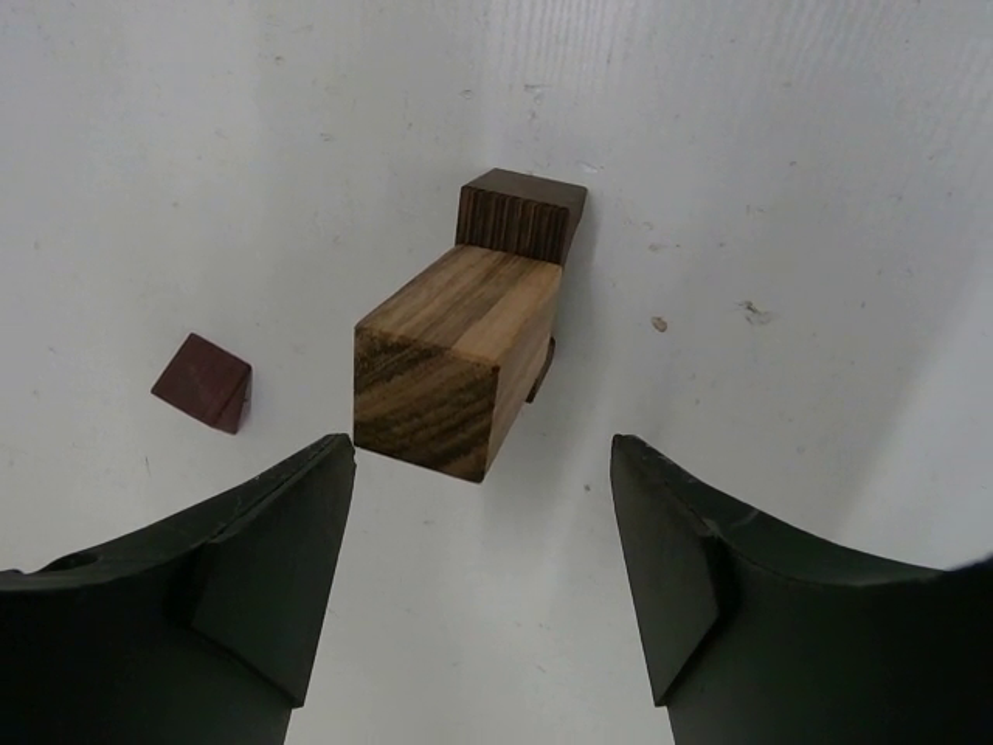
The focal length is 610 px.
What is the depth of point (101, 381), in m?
0.276
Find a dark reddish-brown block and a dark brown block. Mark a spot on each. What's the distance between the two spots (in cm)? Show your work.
Dark reddish-brown block: pixel (205, 381), depth ≈ 24.4 cm
Dark brown block: pixel (515, 213), depth ≈ 15.6 cm
Gap in the image plane ≈ 13.0 cm
Depth gap = 24.4 - 15.6 = 8.8 cm
Straight-line distance = √(gap in the image plane² + depth gap²) = √(13.0² + 8.8²) = 15.7 cm
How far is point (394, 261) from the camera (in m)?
0.205
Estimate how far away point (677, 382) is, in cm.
19.6
